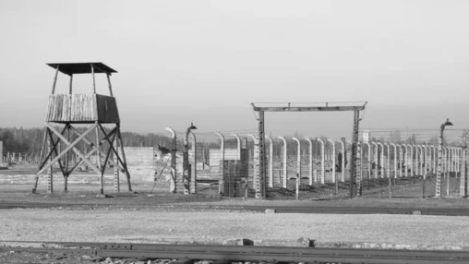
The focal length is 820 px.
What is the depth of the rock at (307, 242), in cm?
1710.9
